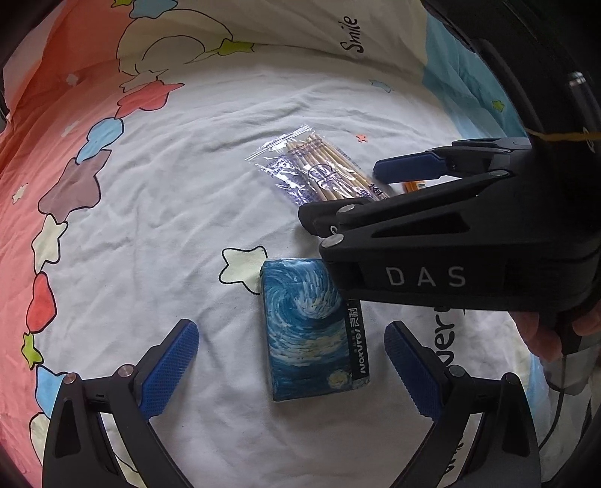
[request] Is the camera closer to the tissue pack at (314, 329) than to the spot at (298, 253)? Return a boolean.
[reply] true
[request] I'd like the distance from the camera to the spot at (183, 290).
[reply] 11.3 cm or so.
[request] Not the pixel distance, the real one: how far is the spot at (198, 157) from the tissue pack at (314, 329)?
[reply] Roughly 13.5 cm in a straight line.
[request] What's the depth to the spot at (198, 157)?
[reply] It's 14.4 cm away.
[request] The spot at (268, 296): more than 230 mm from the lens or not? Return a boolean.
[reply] false
